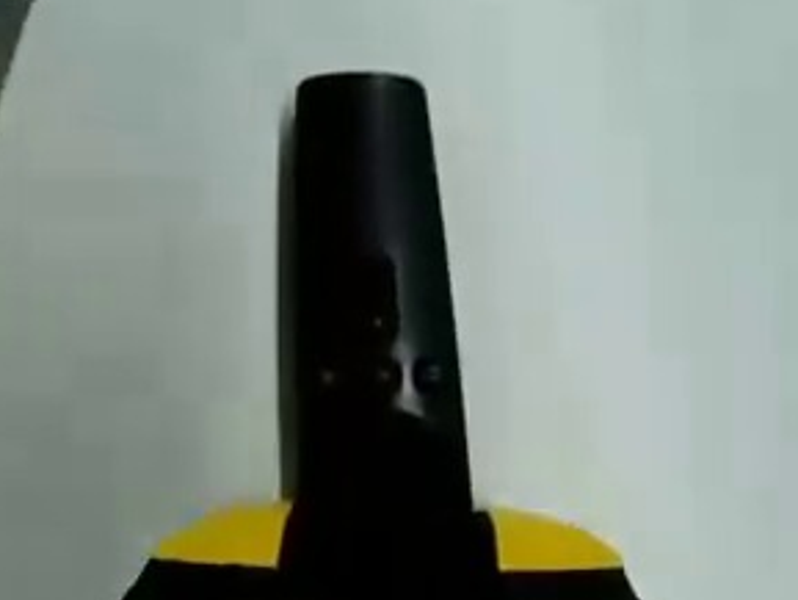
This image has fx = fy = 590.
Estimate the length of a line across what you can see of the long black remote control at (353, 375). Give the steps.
Physical size ~ 3.5 cm
Endpoints: (295, 376), (460, 375)
Size in the image = sqrt((460 - 295)**2 + (376 - 375)**2) = 165 px
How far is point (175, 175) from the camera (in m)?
0.162
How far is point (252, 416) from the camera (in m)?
0.134
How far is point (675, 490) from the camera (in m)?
0.125
